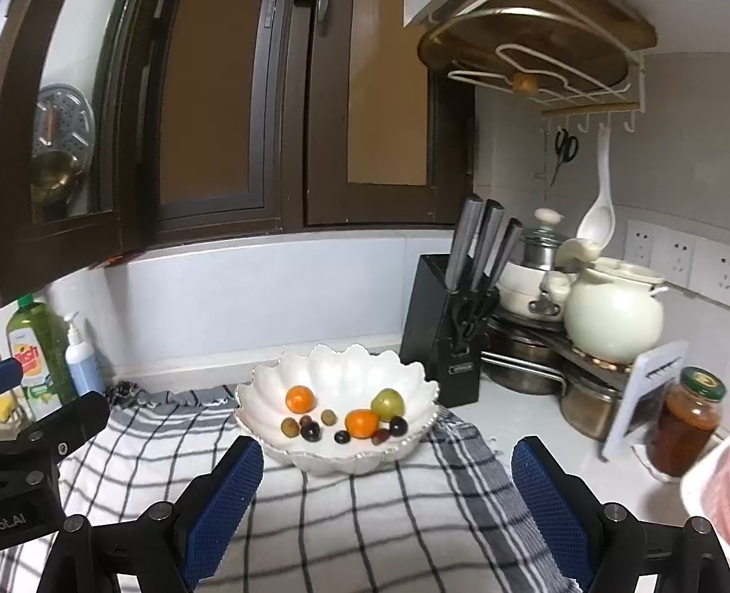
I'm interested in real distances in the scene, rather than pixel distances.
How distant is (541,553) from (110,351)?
2.405 ft

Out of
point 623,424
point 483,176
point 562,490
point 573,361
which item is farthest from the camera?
point 483,176

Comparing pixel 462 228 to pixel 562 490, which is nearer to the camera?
pixel 562 490

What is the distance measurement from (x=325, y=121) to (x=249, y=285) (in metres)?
0.331

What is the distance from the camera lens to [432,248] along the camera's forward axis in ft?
2.140

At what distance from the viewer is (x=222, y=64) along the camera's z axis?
573 mm

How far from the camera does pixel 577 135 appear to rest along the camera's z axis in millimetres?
474

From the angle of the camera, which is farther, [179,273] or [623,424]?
[179,273]

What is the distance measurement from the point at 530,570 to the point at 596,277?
0.356 metres

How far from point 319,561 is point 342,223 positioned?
55.8cm

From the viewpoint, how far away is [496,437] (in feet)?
1.459

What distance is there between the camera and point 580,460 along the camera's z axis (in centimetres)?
37.6

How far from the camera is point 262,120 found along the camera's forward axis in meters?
0.630

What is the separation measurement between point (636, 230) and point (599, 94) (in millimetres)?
247

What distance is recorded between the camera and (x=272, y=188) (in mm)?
676

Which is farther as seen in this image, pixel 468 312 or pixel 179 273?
pixel 179 273

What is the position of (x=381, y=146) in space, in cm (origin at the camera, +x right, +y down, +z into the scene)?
(2.8, -30.2, 65.3)

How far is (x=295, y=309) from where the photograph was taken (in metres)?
0.610

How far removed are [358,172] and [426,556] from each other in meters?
0.632

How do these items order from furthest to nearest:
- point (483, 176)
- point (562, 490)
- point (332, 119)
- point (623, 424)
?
1. point (483, 176)
2. point (332, 119)
3. point (623, 424)
4. point (562, 490)

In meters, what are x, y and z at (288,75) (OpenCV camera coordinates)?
(-0.148, -0.421, 0.548)

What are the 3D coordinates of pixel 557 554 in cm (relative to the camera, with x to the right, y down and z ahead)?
(5.3, 7.0, 6.5)

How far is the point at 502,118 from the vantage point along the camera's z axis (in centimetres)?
60.5
